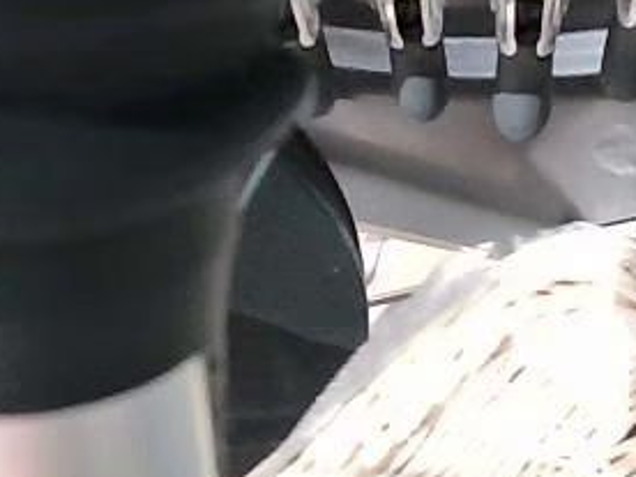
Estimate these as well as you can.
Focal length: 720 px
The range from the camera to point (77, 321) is 64 mm.
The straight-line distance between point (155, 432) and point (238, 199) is 23 mm.
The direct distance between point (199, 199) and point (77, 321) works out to 14 mm.
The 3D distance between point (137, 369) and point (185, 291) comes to 8 mm.
